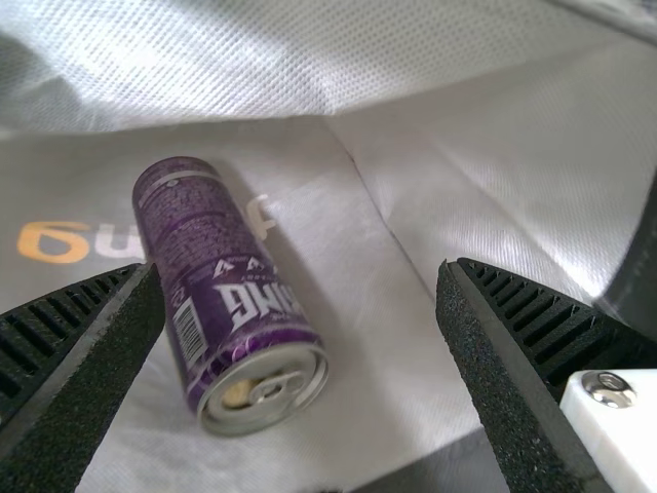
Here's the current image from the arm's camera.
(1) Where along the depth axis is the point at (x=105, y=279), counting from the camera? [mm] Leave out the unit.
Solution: 101
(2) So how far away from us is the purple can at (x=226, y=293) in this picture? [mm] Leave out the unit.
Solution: 160
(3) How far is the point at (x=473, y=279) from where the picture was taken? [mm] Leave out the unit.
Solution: 101
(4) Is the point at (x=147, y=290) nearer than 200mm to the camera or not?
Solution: Yep
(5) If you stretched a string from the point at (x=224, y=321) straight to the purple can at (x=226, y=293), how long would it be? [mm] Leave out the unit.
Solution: 14
